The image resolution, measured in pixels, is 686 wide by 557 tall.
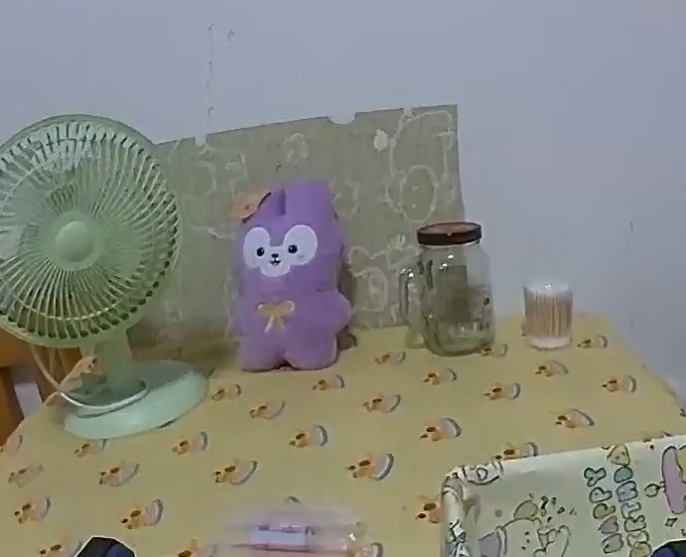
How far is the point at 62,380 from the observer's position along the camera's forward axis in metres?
0.82

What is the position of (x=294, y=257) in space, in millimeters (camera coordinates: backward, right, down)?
(-703, -56, -24)

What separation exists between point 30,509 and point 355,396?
34.2cm

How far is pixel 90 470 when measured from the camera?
53.4cm

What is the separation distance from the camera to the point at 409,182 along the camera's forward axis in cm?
76.7

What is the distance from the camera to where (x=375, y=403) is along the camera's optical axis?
0.59 m

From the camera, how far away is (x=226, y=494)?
18.37 inches

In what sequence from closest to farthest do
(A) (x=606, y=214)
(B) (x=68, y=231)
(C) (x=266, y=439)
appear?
(B) (x=68, y=231)
(C) (x=266, y=439)
(A) (x=606, y=214)

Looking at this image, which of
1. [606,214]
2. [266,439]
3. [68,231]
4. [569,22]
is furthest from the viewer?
[606,214]

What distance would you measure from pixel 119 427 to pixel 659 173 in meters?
0.73

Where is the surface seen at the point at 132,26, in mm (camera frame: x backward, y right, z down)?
(-734, -280, -341)

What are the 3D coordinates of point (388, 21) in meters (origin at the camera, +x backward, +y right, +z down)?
(-0.719, 0.051, -0.324)

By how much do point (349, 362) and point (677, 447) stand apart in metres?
0.47

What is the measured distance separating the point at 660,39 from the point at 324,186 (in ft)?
1.60

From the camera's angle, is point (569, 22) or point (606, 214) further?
point (606, 214)

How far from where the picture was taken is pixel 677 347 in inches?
31.04

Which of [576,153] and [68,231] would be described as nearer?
[68,231]

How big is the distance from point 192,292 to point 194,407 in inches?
8.58

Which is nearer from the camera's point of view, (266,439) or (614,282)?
(266,439)

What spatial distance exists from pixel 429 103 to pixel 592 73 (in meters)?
0.21

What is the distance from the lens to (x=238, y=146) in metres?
0.77

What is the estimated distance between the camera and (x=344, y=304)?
2.347ft

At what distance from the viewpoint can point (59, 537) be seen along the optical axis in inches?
16.80
